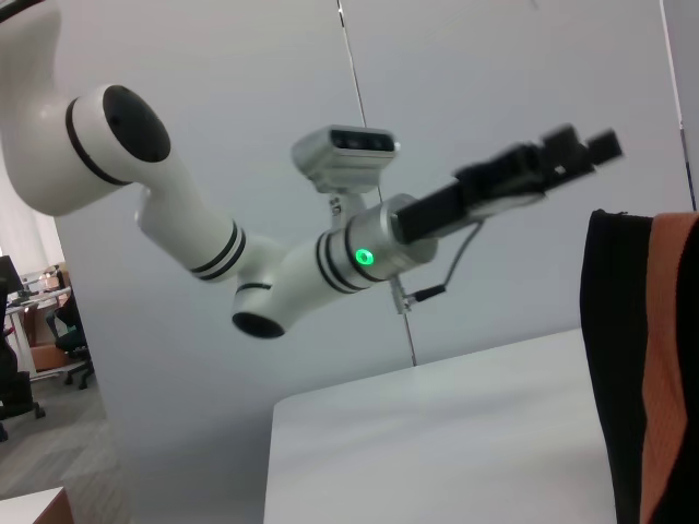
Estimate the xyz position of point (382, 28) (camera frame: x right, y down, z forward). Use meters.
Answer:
(0.032, -0.289, 0.818)

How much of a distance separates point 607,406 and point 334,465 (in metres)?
0.348

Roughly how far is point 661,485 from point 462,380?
0.490 m

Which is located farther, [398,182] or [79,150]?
[398,182]

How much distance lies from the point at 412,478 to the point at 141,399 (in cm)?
42.1

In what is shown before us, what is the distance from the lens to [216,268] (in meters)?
0.555

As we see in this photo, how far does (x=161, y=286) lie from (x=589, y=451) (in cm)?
52.5

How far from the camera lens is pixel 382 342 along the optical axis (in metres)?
0.854

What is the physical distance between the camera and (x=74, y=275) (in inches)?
31.60

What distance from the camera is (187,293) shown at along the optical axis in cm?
81.8

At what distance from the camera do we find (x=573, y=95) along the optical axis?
2.780 feet

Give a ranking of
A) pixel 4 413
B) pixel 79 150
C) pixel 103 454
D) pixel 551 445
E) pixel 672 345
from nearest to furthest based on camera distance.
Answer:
pixel 672 345, pixel 79 150, pixel 551 445, pixel 103 454, pixel 4 413

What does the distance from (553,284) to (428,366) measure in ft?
0.648

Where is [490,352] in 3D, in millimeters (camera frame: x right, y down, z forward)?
(172, 114, 849)

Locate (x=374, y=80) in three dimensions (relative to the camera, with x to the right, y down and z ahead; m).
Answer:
(0.021, -0.228, 0.823)

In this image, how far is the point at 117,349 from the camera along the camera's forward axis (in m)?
0.818

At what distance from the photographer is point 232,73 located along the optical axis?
0.806 m

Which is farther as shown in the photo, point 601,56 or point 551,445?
point 601,56

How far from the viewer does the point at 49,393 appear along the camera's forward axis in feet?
13.766

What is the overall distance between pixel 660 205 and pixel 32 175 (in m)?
0.745

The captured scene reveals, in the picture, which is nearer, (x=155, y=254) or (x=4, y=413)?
(x=155, y=254)

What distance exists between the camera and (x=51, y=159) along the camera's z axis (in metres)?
0.452

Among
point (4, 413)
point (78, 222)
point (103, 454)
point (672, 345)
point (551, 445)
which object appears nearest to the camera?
point (672, 345)
